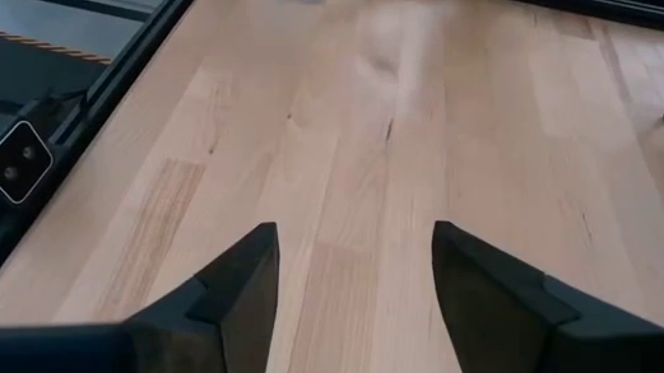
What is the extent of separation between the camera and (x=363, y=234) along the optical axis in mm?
300

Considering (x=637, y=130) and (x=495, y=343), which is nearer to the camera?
(x=495, y=343)

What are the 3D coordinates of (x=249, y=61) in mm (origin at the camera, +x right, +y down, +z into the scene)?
(-81, -122, 395)

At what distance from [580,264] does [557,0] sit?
38.3 cm

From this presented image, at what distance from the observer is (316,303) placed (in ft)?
0.871

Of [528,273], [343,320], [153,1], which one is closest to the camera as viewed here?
[528,273]

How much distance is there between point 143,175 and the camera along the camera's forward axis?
0.995 ft

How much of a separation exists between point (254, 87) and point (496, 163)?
225 millimetres

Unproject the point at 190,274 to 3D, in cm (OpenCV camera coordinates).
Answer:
(-9.1, 5.7, 26.5)

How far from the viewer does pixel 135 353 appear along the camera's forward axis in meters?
0.035

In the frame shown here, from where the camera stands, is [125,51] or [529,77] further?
[529,77]

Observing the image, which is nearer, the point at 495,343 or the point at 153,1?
the point at 495,343

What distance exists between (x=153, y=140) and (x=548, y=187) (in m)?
0.328

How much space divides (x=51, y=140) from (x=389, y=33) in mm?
344

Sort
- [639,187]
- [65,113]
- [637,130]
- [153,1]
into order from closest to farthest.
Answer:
[65,113] → [639,187] → [637,130] → [153,1]

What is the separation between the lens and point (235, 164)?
0.320 meters

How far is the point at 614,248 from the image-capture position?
1.066 ft

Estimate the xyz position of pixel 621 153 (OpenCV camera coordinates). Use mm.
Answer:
(267, -31, 390)

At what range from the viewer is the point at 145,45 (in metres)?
0.387

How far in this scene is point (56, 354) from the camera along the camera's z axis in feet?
0.113

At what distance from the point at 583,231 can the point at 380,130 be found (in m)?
0.178

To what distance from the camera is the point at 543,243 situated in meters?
0.318

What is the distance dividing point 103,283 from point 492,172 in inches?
11.96
